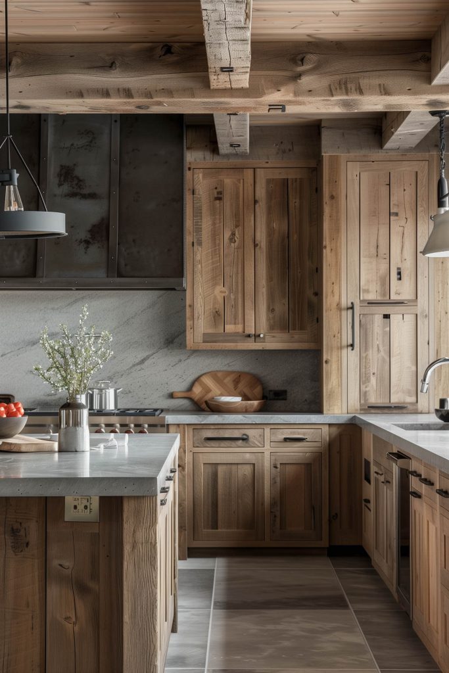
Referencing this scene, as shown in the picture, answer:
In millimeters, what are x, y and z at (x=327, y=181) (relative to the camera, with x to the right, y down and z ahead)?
(695, -1048, 4668)

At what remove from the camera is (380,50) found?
3346mm

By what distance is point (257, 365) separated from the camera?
5.17 meters

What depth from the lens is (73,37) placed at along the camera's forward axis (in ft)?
10.9

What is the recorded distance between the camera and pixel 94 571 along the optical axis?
7.48 ft

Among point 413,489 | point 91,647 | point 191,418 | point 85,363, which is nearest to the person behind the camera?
point 91,647

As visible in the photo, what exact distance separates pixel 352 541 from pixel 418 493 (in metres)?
1.57

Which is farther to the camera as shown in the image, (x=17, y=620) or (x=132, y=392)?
(x=132, y=392)

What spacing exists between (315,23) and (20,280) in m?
2.60

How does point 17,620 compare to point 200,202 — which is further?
point 200,202

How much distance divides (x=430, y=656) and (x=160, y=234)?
118 inches

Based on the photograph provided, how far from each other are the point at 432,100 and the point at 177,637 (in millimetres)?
2877

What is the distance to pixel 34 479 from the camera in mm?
2158

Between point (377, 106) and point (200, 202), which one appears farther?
point (200, 202)

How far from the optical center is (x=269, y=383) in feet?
16.9

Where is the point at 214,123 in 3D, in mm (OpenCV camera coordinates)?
(-62, -1337, 4344)

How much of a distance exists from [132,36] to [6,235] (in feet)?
3.97

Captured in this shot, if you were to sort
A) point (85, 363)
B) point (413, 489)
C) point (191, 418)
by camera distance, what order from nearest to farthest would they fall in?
point (85, 363)
point (413, 489)
point (191, 418)

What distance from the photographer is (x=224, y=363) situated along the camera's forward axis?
5172mm

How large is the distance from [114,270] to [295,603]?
2.40m

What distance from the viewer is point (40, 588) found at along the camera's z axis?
90.1 inches

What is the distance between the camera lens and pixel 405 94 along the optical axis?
3346 millimetres

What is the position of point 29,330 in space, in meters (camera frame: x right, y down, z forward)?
(-1.46, -0.05, 5.17)
